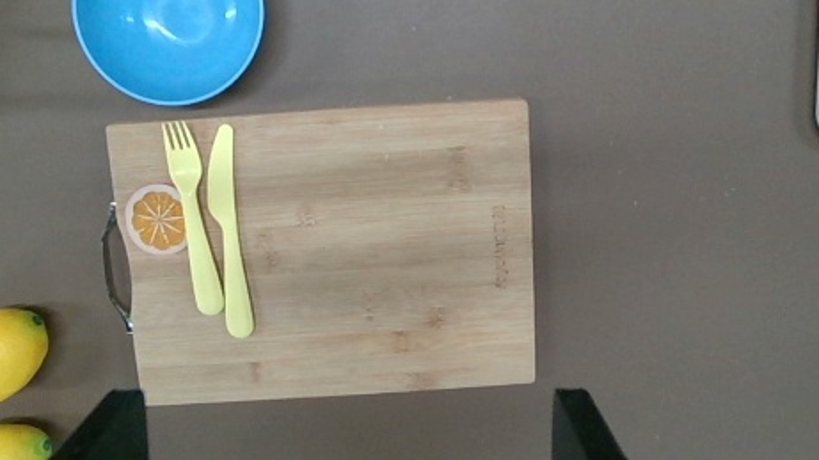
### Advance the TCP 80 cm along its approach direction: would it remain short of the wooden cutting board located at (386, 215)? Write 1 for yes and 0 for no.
0

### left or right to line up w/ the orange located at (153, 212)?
Left.

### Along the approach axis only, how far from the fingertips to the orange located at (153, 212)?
About 37.5 cm.

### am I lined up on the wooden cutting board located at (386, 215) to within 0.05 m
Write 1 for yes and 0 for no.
1

